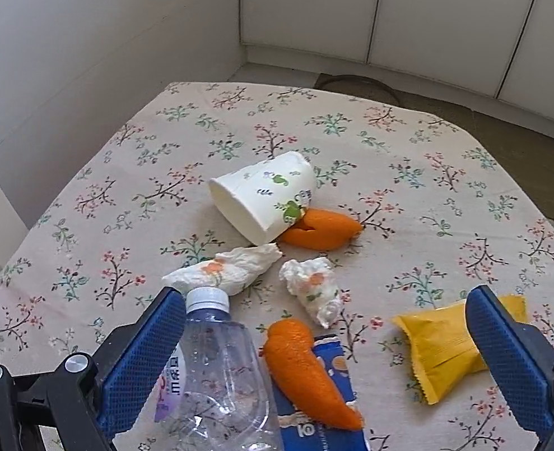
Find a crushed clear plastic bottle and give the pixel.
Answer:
[227, 413]

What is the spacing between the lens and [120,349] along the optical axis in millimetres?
81

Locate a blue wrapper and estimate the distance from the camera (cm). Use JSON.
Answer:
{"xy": [322, 435], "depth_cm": 19.5}

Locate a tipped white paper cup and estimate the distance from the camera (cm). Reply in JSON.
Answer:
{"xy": [266, 194], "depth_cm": 28.2}

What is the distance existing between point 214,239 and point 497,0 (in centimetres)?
87.0

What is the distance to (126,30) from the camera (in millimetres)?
522

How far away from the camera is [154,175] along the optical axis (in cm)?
35.7

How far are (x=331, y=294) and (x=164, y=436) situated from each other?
6.56 inches

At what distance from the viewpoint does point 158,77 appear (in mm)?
674

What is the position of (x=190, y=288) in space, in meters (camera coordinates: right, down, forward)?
(-0.065, 0.046, 0.248)

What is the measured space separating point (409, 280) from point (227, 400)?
181mm

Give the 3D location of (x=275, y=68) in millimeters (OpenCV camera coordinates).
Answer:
(-16, -495, 1024)

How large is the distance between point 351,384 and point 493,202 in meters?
0.26

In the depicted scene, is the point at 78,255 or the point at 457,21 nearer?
the point at 78,255

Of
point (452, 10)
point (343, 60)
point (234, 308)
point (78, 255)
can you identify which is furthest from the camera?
point (343, 60)

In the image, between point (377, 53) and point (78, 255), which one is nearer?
point (78, 255)

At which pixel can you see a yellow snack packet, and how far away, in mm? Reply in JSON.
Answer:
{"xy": [446, 354], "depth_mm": 220}

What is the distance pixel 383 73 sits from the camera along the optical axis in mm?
915

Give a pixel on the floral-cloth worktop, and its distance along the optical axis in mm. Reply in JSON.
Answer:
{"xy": [440, 177], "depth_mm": 350}

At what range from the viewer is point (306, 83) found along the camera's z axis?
96.2 cm

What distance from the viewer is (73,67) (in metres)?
0.44

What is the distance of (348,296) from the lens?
0.28m
